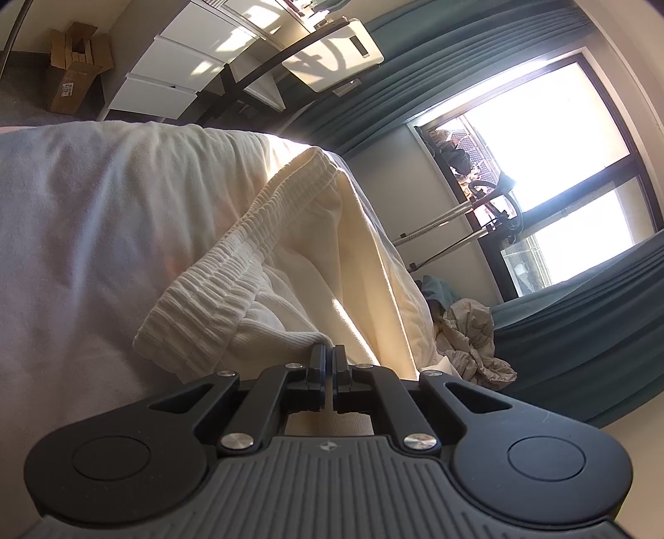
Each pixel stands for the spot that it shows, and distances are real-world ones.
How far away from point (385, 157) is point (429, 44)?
0.770 m

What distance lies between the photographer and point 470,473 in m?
0.047

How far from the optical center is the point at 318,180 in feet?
1.087

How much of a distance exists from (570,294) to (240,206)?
5.834 ft

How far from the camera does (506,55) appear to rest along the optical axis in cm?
119.6

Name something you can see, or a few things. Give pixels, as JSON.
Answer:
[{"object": "ribbed elastic waistband", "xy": [233, 282]}]

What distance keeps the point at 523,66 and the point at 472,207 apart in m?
1.049

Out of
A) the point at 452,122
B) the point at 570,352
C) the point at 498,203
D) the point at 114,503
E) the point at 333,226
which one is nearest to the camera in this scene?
the point at 114,503

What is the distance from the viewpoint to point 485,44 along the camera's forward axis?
1.226 m

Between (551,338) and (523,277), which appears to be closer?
(551,338)

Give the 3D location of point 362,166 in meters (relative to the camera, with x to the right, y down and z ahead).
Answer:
(0.203, -0.661, 1.757)

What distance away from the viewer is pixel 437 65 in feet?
4.504

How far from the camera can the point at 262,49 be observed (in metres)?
1.067

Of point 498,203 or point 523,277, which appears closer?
point 498,203

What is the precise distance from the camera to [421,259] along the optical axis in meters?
1.704

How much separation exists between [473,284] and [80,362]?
1.819 m

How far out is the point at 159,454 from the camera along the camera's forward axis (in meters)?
0.050

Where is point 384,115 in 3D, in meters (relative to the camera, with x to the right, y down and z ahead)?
(0.311, -0.912, 1.556)
